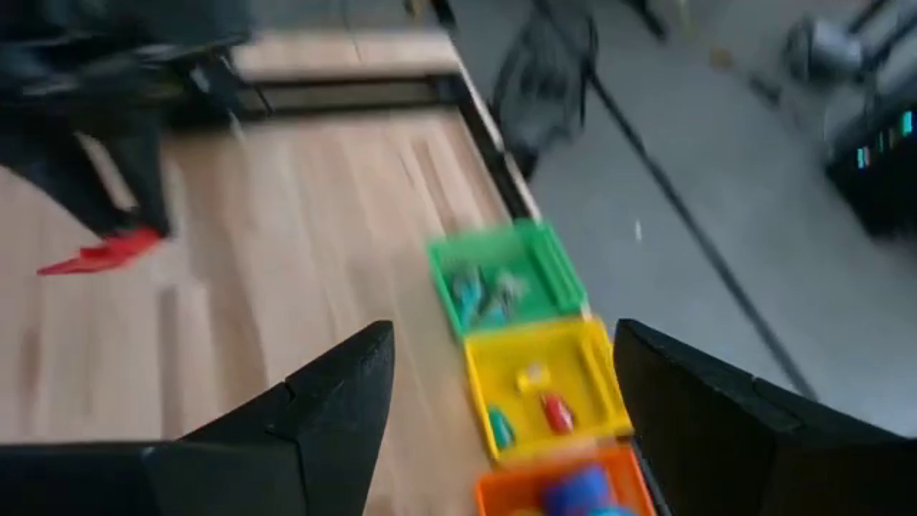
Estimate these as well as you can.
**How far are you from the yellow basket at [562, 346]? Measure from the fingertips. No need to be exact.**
around 17 in

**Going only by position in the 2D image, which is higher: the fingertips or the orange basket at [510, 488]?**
the fingertips

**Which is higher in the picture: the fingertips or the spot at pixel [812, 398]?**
the fingertips

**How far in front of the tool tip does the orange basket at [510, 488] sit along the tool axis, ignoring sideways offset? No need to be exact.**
around 9 in

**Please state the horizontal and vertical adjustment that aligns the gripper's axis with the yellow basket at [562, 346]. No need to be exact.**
right 4 in, then down 9 in

